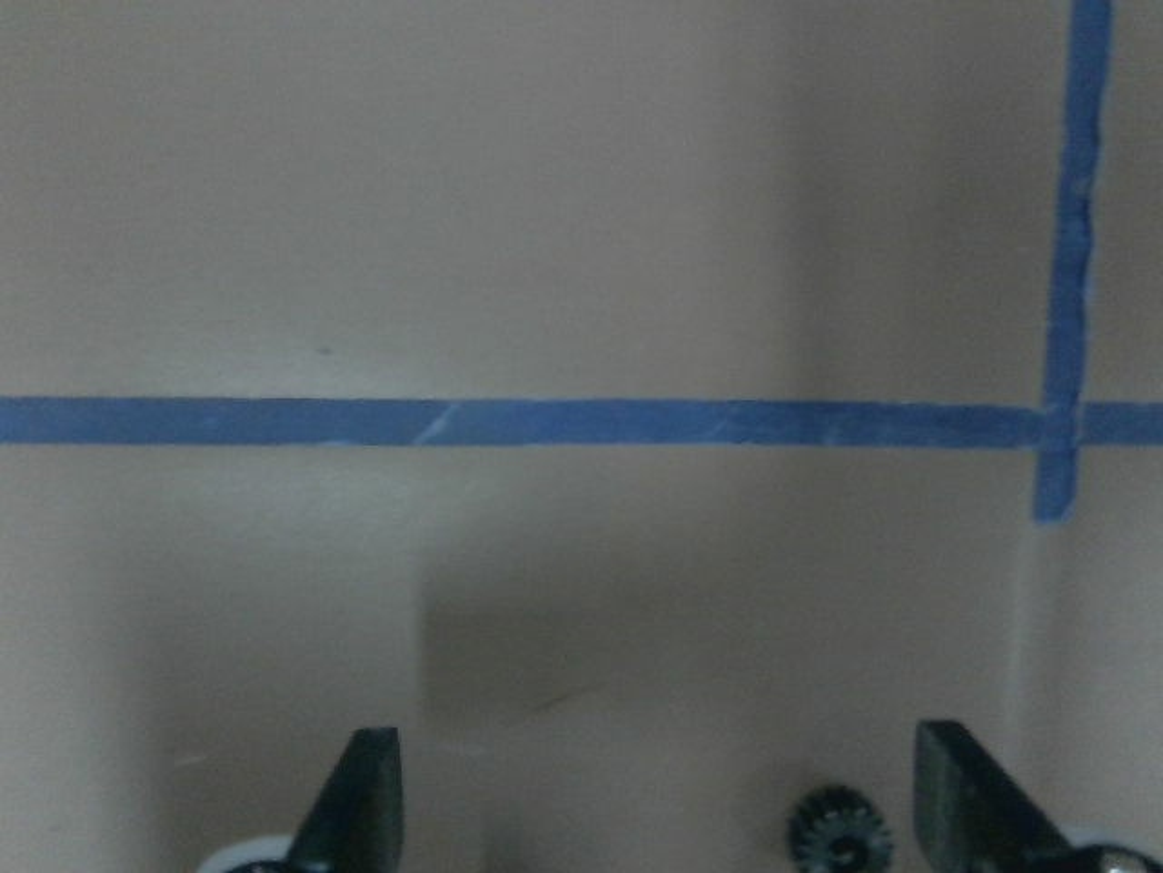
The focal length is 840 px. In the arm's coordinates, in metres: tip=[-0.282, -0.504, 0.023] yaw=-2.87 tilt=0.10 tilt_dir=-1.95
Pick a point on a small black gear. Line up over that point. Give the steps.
Small black gear: at (838, 835)
Going straight down, the gripper lands at: (634, 691)
Error right in the picture ≈ 0.045 m
Error up in the picture ≈ -0.033 m
Picture right, in the arm's axes = (cos(yaw), sin(yaw)) = (cos(-2.87), sin(-2.87)) = (-0.963, -0.268)
Picture up, in the arm's axes = (-sin(yaw), cos(yaw)) = (0.268, -0.963)
Move = error right · picture right + error up · picture up = 0.045 · (-0.963, -0.268) + (-0.033) · (0.268, -0.963) = (-0.052, 0.020) m
Goal = tip + move = (-0.282, -0.504) + (-0.052, 0.020) = (-0.334, -0.484) m
Length of the move = √((-0.052)² + 0.020²) = 0.056 m
Already lined up (within 0.02 m)? 0.056 ≥ 0.02, so no
